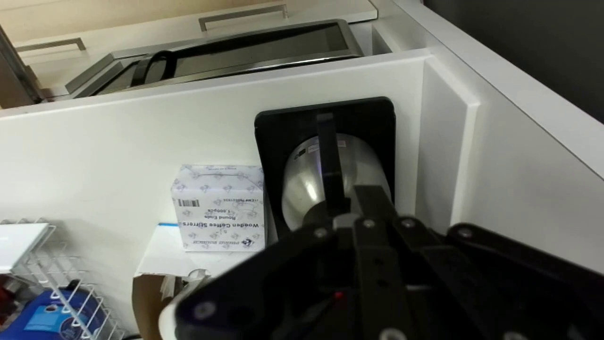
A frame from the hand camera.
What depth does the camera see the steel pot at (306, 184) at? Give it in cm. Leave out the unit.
48.5
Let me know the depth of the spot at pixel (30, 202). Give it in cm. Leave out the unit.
62.5
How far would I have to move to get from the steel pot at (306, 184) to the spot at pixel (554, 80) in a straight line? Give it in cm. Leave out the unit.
40.2
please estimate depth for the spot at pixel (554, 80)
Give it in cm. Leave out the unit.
51.7
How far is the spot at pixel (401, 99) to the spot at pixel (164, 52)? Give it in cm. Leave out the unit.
55.9
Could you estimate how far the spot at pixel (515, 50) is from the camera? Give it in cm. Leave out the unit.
62.2
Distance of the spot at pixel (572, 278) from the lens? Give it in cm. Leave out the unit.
9.7
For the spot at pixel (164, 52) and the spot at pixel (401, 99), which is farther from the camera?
spot at pixel (164, 52)
